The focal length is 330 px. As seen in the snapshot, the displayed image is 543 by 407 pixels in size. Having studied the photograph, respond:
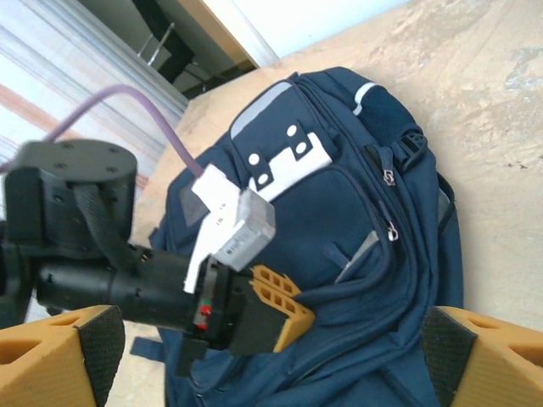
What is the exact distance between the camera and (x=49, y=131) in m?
0.706

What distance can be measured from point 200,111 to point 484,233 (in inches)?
26.98

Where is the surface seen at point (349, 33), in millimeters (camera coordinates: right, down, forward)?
(128, -282, 549)

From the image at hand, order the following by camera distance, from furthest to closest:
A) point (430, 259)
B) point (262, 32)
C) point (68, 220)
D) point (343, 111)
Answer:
point (262, 32) > point (343, 111) > point (430, 259) > point (68, 220)

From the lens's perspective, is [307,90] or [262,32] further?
[262,32]

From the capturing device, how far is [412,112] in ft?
1.258

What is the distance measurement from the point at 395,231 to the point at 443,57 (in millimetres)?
262

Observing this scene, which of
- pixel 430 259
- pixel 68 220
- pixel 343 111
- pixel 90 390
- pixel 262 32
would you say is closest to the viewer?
pixel 90 390

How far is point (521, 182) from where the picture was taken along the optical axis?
277 millimetres

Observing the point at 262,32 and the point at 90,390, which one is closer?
the point at 90,390

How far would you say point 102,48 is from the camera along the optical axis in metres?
0.764

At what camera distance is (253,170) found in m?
0.394

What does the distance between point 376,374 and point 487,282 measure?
11.2cm

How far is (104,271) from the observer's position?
0.215 m

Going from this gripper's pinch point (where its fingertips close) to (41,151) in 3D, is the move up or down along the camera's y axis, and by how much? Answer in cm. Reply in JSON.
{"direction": "up", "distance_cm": 6.6}

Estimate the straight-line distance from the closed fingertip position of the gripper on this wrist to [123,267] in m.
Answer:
0.152

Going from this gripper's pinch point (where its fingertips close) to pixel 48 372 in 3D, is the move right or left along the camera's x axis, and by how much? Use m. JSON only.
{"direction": "left", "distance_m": 0.046}

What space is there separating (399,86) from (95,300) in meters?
0.402

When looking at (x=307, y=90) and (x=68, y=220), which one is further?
(x=307, y=90)

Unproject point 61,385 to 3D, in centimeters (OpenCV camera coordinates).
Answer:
(-4.5, 3.9, 6.9)

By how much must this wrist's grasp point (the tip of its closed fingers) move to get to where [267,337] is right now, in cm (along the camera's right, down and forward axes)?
(-0.5, 5.8, 13.7)

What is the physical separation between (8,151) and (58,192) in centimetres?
63.9

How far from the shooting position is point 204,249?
21.7cm

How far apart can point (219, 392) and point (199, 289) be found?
0.133 m

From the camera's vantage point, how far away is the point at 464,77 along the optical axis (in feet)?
1.188

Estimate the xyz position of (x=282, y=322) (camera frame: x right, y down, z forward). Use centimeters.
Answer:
(0.6, 8.5, 23.3)

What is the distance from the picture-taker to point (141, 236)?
0.684m
